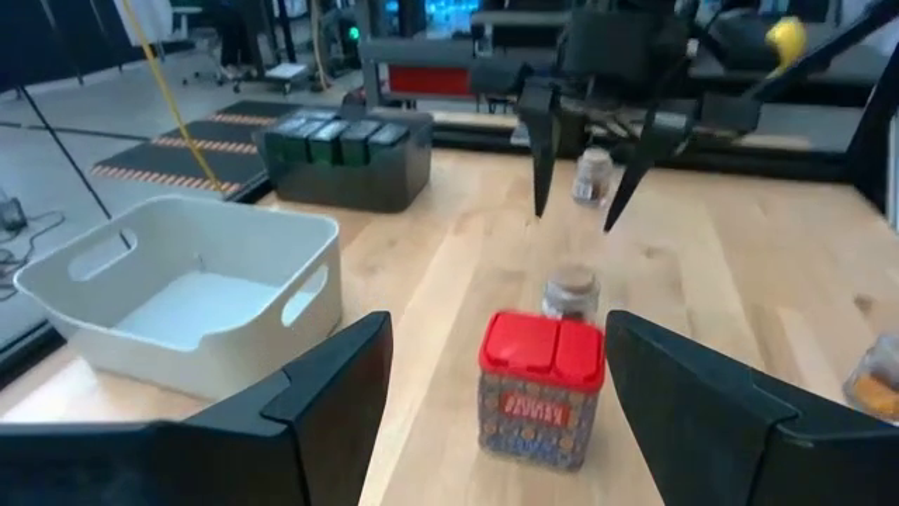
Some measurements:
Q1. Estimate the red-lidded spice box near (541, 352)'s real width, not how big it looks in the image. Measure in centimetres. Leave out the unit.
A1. 6.0

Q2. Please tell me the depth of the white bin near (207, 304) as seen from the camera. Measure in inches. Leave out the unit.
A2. 15.8

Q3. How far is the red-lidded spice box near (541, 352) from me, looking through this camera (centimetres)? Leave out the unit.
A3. 24.1

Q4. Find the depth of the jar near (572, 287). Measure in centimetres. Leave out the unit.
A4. 32.3

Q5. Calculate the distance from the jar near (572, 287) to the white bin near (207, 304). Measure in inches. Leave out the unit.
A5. 12.3

